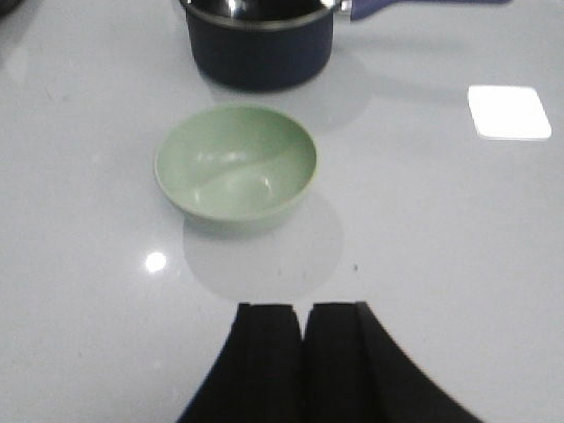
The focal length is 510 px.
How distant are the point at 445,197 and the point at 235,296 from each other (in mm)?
212

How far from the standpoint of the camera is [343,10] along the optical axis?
0.543 meters

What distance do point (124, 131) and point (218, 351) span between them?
0.257 m

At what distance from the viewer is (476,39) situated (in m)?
0.625

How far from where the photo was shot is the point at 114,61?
591mm

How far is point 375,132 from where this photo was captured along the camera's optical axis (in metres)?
0.523

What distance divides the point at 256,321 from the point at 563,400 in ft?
1.110

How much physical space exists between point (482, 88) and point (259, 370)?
55.0 centimetres

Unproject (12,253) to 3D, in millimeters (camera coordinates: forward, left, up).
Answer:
(430, 221, -34)

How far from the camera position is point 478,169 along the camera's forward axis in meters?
0.491

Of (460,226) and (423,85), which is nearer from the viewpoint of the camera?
(460,226)

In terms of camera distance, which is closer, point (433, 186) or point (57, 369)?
point (57, 369)

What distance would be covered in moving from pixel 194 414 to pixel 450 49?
0.614 meters

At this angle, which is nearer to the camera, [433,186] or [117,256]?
[117,256]

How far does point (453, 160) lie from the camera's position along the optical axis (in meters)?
0.499

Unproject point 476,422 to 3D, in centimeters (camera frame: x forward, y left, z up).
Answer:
(7.7, -2.9, -3.1)

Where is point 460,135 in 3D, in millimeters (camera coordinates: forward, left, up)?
(520, -181, 78)

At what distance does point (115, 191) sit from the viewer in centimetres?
47.2

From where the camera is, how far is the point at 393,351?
96mm

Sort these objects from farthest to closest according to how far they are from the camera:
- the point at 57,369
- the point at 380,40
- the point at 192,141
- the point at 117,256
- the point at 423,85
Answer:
the point at 380,40, the point at 423,85, the point at 192,141, the point at 117,256, the point at 57,369

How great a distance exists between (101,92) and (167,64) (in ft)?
0.266

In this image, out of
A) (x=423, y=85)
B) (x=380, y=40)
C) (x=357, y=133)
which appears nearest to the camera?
(x=357, y=133)

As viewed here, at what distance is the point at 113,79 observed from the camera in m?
0.569
